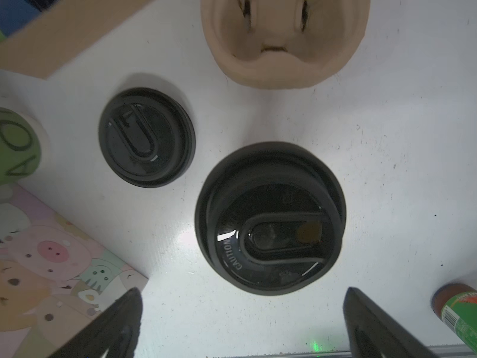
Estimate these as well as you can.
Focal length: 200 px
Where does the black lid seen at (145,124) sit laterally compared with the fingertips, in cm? Should be 7.9 cm to the left.
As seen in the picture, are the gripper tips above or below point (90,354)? The gripper tips appear above point (90,354) in the picture.
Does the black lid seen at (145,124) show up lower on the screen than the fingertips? No.
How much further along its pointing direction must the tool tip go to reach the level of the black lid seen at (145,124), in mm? 121 mm from the fingertips.
